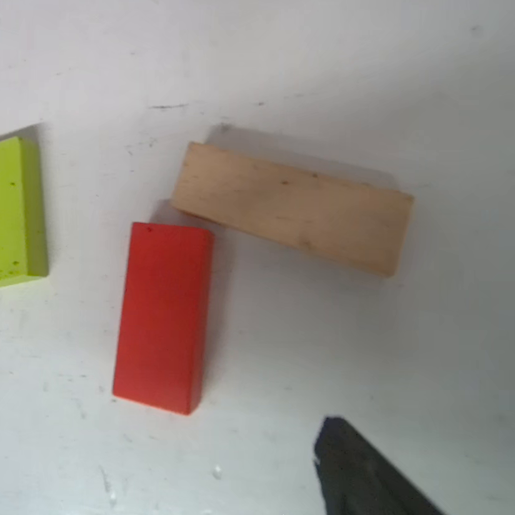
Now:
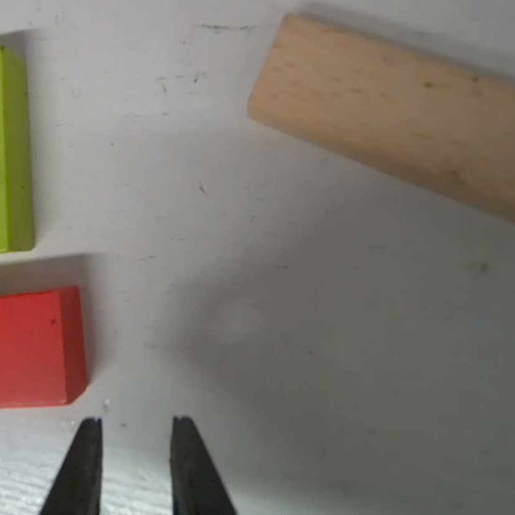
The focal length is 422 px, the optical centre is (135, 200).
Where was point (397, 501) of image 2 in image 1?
[312, 442]
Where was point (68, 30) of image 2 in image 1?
[65, 121]
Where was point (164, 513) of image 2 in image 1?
[147, 467]
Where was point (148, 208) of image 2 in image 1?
[123, 239]
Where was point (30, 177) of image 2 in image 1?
[44, 225]
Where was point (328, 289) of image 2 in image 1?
[250, 285]
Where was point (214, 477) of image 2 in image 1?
on the gripper
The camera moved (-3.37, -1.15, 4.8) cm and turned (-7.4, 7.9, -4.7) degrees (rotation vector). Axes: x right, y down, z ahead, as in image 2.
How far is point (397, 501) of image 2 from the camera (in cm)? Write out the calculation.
In image 1: (312, 442)
Lens distortion: small, but non-square pixels can throw off triangulation
Estimated depth ≈ 10.6 cm
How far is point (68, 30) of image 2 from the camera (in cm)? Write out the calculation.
In image 1: (65, 121)
Lens distortion: small, but non-square pixels can throw off triangulation
Estimated depth ≈ 14.1 cm
